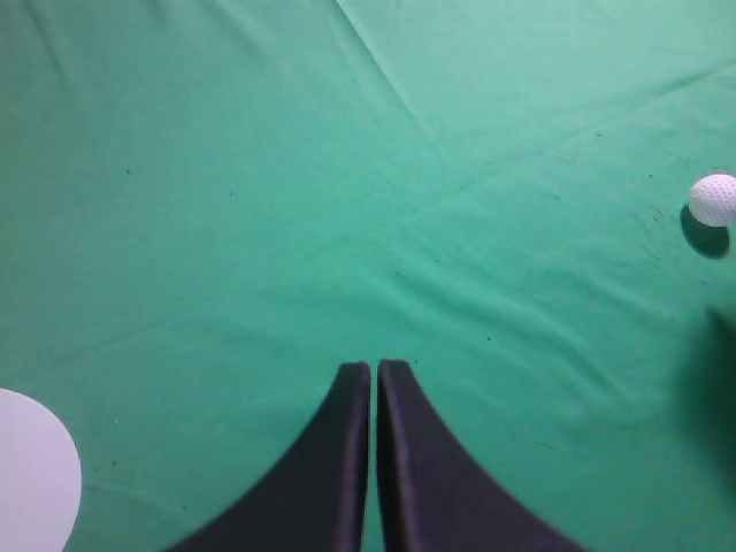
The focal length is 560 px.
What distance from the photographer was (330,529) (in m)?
0.06

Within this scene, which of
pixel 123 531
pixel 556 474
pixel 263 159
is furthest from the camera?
pixel 263 159

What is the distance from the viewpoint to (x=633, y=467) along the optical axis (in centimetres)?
35.8

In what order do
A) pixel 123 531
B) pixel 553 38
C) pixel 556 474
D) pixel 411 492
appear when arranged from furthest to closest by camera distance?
pixel 553 38 > pixel 556 474 > pixel 123 531 > pixel 411 492

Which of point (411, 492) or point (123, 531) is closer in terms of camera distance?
point (411, 492)

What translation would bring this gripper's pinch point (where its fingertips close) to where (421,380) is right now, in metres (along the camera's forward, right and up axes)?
(0.238, 0.031, -0.046)

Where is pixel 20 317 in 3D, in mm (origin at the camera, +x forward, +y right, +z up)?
(334, -204, -36)

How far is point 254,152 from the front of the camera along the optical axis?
406mm

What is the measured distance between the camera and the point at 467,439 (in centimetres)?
34.8

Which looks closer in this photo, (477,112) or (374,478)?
(374,478)

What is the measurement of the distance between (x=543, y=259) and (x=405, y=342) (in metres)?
0.12

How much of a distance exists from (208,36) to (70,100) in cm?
11.3

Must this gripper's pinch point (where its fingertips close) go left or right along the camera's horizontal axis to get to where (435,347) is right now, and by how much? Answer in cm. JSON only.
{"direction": "right", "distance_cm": 4.1}

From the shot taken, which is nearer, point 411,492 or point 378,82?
point 411,492

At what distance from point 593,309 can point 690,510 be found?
0.441ft

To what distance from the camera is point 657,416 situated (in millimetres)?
374

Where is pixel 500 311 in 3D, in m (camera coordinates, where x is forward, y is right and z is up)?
(0.387, 0.091, -0.037)

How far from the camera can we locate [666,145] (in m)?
0.47

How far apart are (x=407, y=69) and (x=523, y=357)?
0.24 m

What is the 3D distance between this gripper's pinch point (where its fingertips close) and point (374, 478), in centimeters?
1.6

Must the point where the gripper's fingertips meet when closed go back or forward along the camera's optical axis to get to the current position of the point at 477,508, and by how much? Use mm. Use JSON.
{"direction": "back", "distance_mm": 51}

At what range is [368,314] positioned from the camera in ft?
1.22

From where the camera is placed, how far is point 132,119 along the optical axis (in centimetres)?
40.0

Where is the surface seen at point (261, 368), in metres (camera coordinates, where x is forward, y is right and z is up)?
(0.345, -0.065, -0.068)

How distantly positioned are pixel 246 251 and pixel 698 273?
33.1cm

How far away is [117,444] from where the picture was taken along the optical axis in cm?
31.5
